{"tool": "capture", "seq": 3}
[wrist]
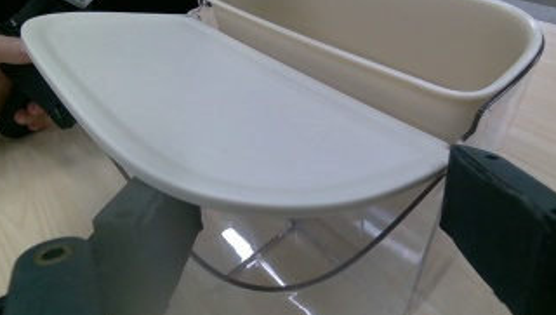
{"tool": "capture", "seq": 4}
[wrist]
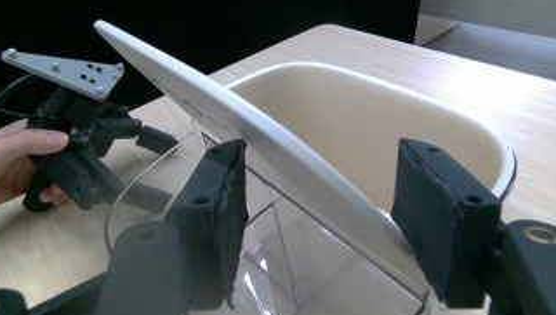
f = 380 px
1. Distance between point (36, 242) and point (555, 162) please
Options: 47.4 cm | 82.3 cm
47.4 cm
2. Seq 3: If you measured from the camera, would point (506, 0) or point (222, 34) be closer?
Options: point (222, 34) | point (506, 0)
point (222, 34)
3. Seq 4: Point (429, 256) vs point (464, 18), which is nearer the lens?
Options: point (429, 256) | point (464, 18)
point (429, 256)
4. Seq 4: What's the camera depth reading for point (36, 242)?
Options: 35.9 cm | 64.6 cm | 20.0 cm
35.9 cm
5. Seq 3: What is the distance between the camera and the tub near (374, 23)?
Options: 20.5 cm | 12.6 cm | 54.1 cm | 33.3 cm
20.5 cm
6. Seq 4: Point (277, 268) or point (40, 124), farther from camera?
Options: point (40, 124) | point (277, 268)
point (40, 124)
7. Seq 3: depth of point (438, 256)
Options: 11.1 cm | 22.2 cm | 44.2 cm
22.2 cm
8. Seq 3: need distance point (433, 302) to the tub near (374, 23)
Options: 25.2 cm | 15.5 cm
15.5 cm
